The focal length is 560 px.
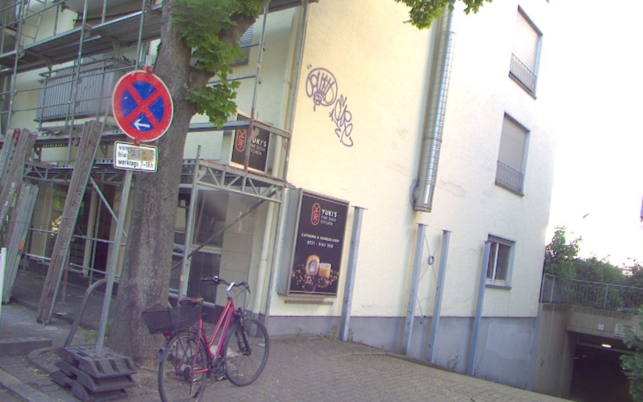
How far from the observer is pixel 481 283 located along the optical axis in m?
13.8

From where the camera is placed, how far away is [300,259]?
867cm

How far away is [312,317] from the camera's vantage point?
9307mm

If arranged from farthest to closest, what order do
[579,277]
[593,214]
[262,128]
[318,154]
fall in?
[593,214] → [579,277] → [318,154] → [262,128]

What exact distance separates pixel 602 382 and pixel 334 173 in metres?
25.3

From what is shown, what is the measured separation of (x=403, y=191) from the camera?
11217 mm

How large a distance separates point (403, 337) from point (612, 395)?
18.5 m

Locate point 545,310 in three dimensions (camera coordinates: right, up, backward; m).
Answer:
(7.39, -3.44, -17.72)

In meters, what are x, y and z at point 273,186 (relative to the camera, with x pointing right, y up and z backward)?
(-0.67, 0.19, -7.95)

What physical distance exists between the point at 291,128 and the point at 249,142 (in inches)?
33.2

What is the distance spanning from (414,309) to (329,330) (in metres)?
2.42

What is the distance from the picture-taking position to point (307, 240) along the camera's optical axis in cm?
874

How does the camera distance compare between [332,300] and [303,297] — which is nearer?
[303,297]

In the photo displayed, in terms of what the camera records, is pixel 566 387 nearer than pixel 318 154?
No

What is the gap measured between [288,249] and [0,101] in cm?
1133

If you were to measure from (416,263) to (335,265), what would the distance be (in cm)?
269

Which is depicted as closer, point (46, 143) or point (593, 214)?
point (46, 143)

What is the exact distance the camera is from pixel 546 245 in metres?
17.7

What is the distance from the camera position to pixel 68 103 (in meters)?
12.2

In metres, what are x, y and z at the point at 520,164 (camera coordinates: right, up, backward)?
(5.73, 1.01, -15.95)

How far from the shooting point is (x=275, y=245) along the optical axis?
28.6 feet

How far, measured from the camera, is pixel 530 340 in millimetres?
17156

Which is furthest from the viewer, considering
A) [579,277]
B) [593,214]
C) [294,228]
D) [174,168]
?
[593,214]
